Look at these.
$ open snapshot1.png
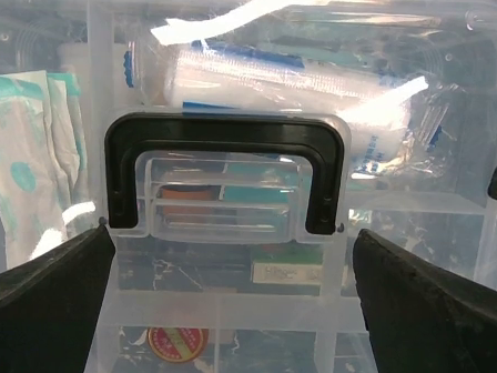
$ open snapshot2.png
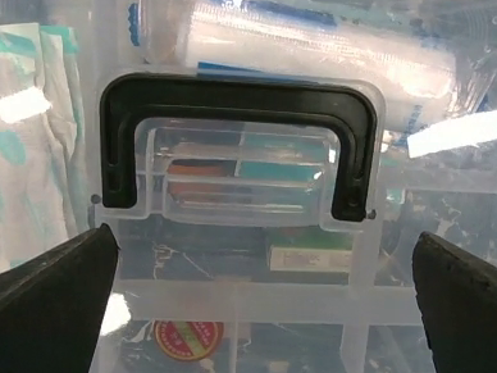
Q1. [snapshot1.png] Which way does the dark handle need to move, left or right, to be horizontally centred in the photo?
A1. right

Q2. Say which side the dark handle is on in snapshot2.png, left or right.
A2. left

